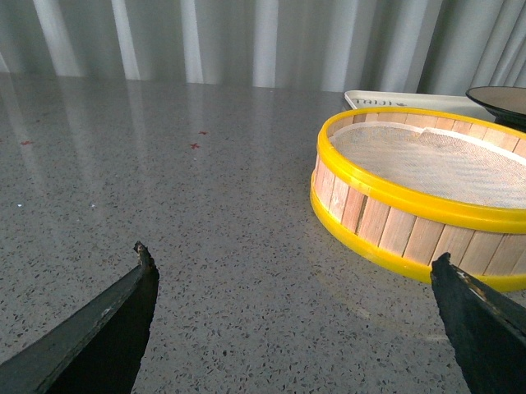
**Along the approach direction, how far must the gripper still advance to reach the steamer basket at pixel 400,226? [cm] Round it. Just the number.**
11

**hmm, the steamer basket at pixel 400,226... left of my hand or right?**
right

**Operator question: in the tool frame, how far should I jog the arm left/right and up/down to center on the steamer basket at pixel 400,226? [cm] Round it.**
right: 9; down: 6

